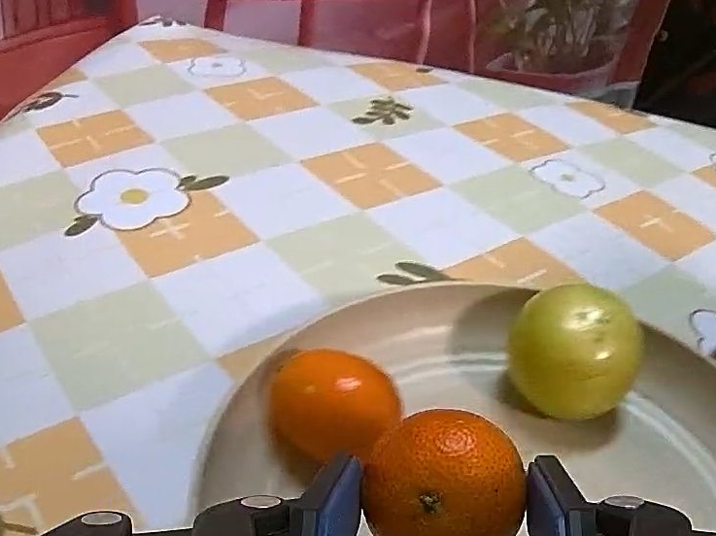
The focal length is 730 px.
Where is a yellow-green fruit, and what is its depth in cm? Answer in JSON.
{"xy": [574, 349], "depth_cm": 23.3}
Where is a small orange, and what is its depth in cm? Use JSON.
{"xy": [332, 401], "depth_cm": 20.7}
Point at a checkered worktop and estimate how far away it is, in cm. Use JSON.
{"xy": [280, 224], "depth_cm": 32.9}
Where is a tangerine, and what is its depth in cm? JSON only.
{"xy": [443, 490], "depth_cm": 14.2}
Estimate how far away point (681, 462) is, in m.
0.246
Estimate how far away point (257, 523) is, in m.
0.104
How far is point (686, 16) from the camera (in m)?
1.352
